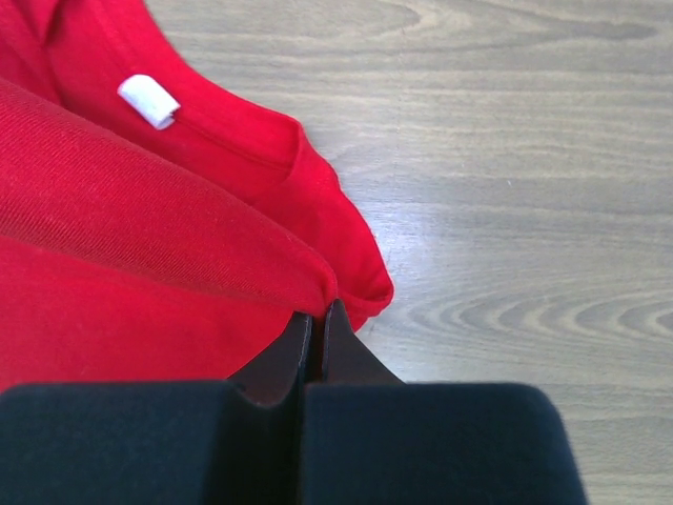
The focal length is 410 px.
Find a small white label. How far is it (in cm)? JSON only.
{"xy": [143, 94], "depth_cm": 20.4}
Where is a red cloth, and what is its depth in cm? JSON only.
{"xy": [80, 46], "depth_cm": 20.8}
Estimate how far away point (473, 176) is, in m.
0.226
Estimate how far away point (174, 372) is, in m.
0.193
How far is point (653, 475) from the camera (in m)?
0.237
